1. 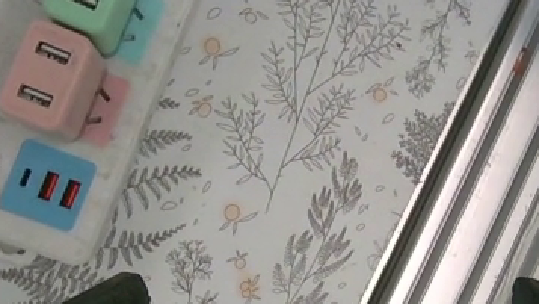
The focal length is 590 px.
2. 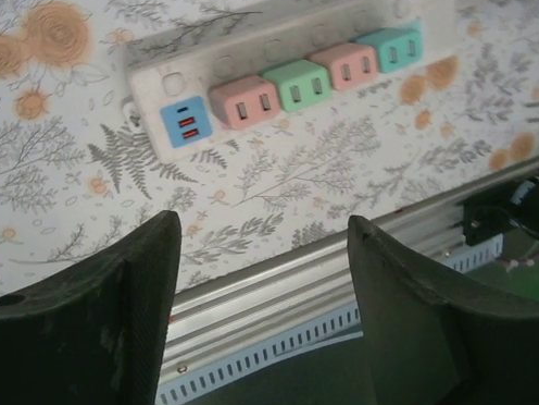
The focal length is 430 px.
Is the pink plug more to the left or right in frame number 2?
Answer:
right
